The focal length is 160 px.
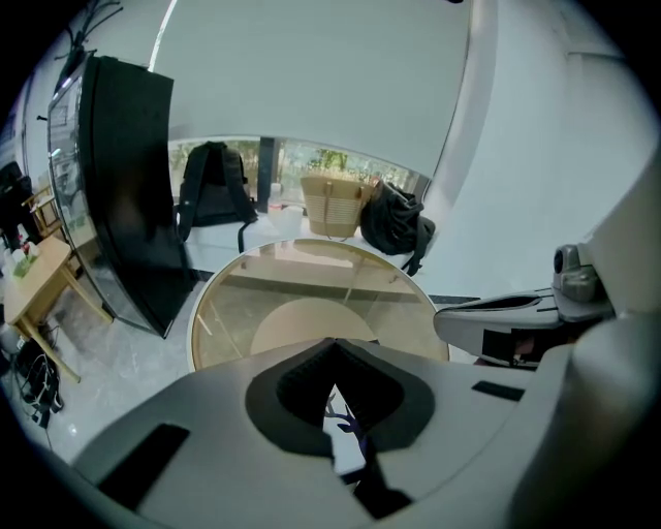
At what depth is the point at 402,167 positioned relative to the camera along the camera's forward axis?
27.18 inches

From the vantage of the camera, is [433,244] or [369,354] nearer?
[369,354]

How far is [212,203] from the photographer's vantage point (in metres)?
0.547

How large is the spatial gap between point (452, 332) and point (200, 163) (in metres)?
0.919

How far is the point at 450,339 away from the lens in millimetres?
97

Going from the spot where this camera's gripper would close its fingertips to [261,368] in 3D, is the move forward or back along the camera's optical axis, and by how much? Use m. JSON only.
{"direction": "back", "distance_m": 0.052}

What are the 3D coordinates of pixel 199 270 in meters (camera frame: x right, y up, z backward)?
(-0.747, -0.037, -0.719)

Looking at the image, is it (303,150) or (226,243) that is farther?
(303,150)

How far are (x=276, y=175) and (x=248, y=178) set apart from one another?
15.7 cm

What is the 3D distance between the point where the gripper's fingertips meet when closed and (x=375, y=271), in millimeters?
484

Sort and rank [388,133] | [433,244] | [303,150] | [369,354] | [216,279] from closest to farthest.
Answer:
[369,354] < [216,279] < [388,133] < [433,244] < [303,150]

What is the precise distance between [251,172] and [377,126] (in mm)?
677

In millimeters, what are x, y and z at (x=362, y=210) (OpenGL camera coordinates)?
(138, 252, -704)

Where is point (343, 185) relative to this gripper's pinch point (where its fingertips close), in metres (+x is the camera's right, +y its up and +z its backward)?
(0.037, 0.388, -0.511)

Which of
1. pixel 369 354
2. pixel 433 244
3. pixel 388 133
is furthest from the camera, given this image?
pixel 433 244

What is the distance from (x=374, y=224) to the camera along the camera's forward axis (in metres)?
0.650

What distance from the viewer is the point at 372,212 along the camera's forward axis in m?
0.621

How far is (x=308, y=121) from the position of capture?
530 mm

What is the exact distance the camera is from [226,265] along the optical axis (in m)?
0.356

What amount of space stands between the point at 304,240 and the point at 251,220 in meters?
0.330

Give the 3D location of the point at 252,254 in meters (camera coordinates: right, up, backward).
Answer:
(-0.237, 0.027, -0.430)

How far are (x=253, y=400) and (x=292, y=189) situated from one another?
112.7 centimetres

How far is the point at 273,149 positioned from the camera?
621mm

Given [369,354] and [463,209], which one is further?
[463,209]

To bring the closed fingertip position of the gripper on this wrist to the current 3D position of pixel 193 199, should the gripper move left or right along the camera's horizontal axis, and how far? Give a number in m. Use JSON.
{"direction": "left", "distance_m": 0.576}

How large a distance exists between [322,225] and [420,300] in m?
0.502

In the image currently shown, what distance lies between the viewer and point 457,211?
0.632 meters
